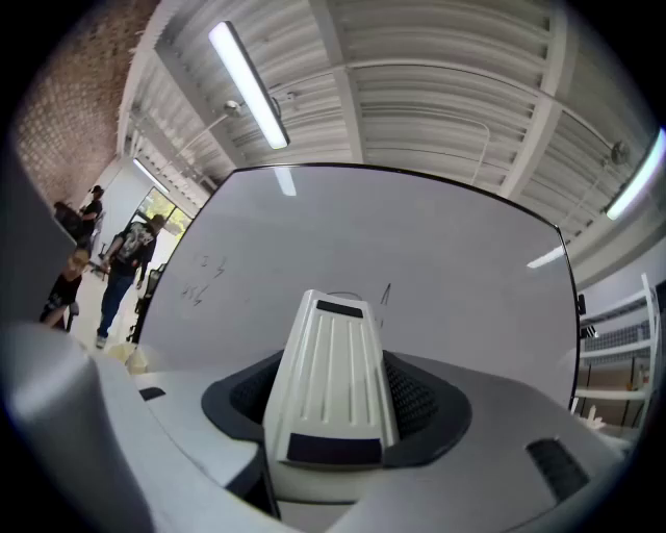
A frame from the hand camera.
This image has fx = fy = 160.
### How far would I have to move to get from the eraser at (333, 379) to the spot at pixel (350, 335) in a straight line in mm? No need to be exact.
29 mm.

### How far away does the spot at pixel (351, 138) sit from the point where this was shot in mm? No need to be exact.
1195 mm.

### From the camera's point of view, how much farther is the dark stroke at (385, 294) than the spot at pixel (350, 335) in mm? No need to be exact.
131 mm.

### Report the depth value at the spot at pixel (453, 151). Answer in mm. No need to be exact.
1073 mm.

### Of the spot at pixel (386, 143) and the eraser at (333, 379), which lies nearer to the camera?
The eraser at (333, 379).

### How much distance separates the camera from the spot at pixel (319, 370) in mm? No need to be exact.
72 mm.

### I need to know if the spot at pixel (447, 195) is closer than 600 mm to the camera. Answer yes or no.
Yes.

